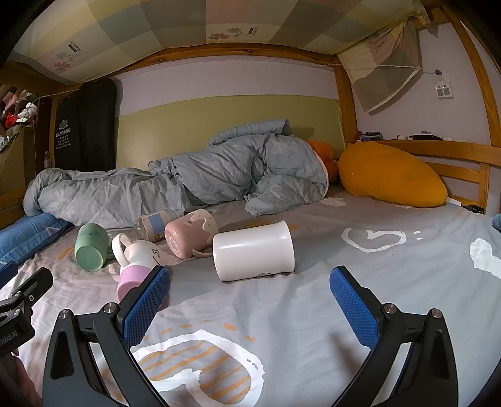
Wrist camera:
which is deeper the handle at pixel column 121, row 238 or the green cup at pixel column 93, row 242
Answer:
green cup
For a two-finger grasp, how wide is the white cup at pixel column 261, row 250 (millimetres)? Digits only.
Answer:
71
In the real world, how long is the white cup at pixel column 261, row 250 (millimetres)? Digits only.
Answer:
110
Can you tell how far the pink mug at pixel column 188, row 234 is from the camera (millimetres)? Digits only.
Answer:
352
